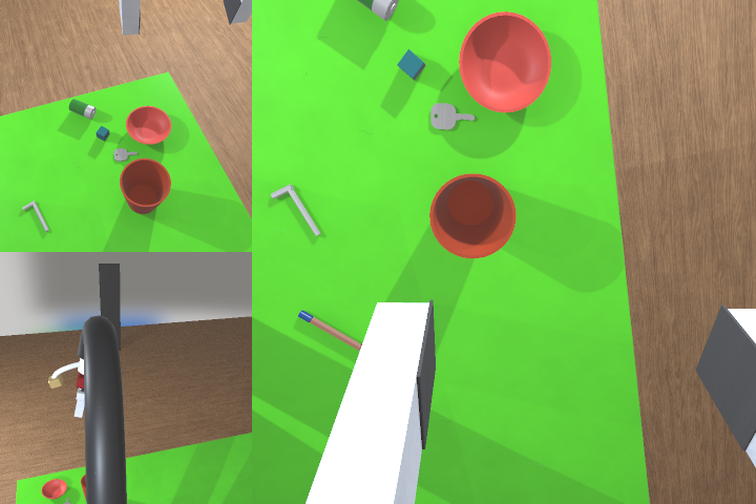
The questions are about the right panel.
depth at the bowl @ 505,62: 0.416 m
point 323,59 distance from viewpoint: 0.401 m
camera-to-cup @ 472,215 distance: 0.455 m
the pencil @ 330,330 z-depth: 0.471 m
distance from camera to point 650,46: 1.027 m
